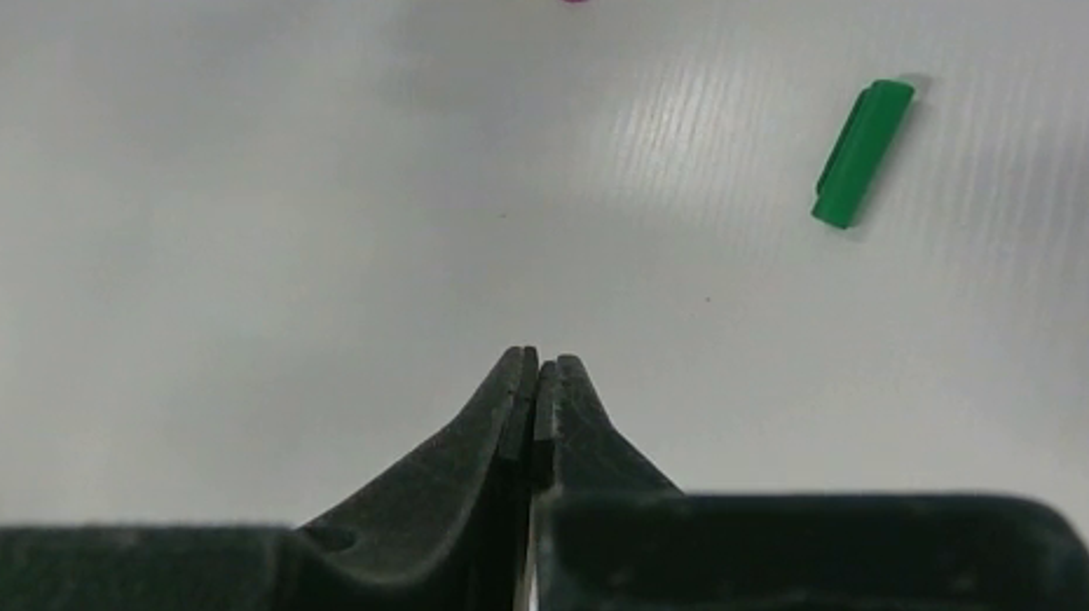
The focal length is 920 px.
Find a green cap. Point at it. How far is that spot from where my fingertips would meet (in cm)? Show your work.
Where the fingertips would meet: pixel (560, 362), depth ≈ 14.9 cm
Green cap: pixel (860, 148), depth ≈ 24.7 cm
Ahead = object depth - fingertip depth = 24.7 - 14.9 = 9.8 cm
Right of the fingertips ≈ 7.8 cm
Down from the fingertips ≈ -4.6 cm
Total distance = sqrt(ahead^2 + right^2 + down^2) = sqrt(9.8^2 + 7.8^2 + (-4.6)^2) = 13.3 cm
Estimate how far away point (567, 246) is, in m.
0.298
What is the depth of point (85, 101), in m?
0.446
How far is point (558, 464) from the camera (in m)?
0.094
